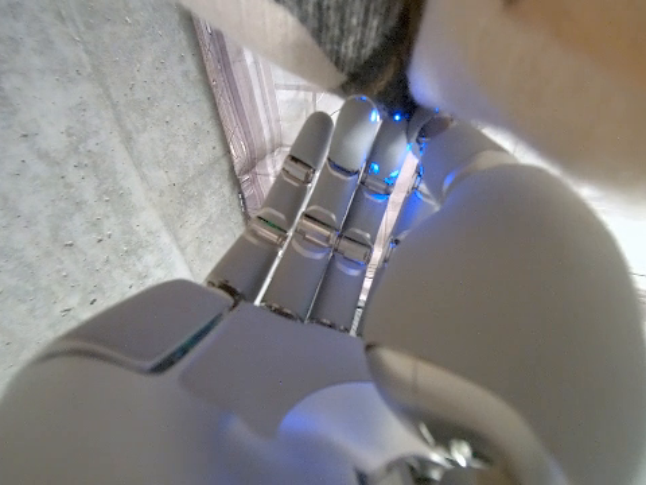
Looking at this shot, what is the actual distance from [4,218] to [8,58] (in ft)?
0.560

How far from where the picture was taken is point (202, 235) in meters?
0.731

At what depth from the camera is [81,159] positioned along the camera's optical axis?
0.473 m

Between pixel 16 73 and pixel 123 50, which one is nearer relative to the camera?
pixel 16 73

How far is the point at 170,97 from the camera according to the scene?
1.955 feet

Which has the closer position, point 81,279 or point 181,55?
point 81,279

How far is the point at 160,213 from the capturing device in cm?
61.3

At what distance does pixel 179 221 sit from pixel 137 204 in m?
0.102

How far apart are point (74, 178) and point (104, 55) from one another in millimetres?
173

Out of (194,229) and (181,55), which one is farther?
(194,229)

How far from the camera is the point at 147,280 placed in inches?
23.77

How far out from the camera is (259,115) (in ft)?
2.072

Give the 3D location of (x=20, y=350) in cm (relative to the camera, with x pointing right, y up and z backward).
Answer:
(-39.4, -13.3, -43.3)

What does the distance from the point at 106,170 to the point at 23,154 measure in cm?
10.2

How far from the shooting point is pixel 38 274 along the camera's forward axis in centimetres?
44.2

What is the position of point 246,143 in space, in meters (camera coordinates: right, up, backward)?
(-0.162, 0.198, -0.680)

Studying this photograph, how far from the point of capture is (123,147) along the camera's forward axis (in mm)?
526
